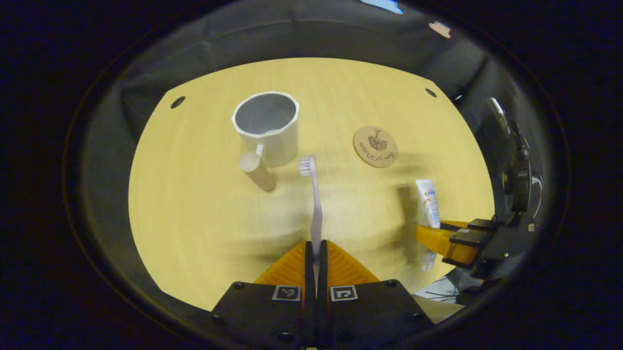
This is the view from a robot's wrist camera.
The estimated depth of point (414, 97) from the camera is 0.36 metres.
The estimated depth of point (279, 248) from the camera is 0.24 metres.
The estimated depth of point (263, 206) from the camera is 0.25 metres.
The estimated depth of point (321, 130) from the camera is 0.30 metres.
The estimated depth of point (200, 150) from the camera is 0.27 metres.
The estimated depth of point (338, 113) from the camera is 0.32 metres.
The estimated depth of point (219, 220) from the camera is 0.24 metres.
